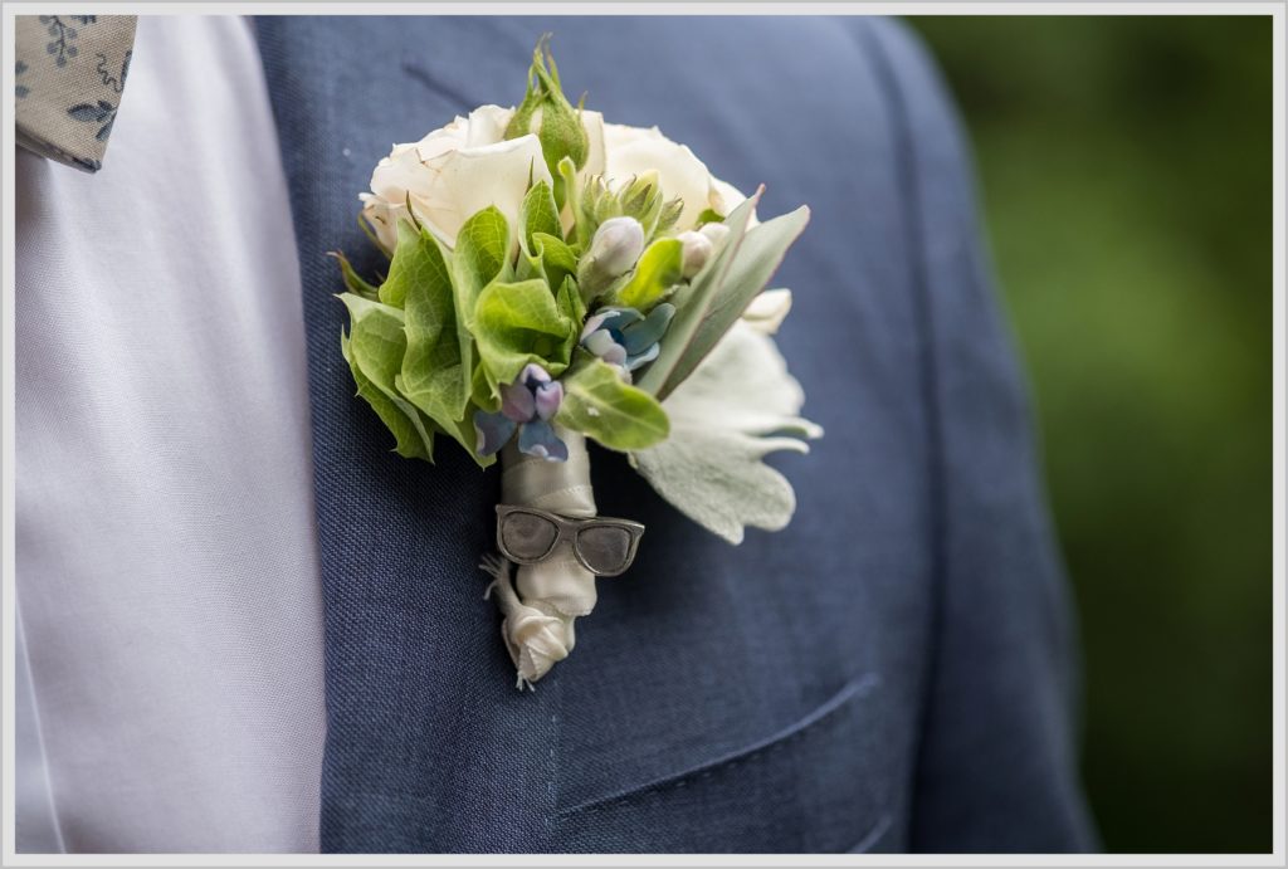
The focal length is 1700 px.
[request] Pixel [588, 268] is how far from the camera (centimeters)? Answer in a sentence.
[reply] Seen from the camera, pixel [588, 268] lies at a depth of 28.8 cm.
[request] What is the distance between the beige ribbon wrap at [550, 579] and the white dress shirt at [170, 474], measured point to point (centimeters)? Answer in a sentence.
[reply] In the real scene, the beige ribbon wrap at [550, 579] and the white dress shirt at [170, 474] are separated by 7.0 cm, point to point.
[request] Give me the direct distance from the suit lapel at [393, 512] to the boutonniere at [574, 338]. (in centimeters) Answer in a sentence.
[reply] The vector from the suit lapel at [393, 512] to the boutonniere at [574, 338] has a length of 4.9 cm.
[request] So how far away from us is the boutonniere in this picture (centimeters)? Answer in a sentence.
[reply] In camera coordinates, the boutonniere has a depth of 29.0 cm.
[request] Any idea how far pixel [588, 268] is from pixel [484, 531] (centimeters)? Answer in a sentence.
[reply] In the real scene, pixel [588, 268] and pixel [484, 531] are separated by 5.7 cm, point to point.
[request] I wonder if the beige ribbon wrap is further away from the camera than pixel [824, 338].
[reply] no
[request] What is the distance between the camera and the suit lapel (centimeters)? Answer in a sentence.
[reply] The suit lapel appears at a camera distance of 30.8 cm.
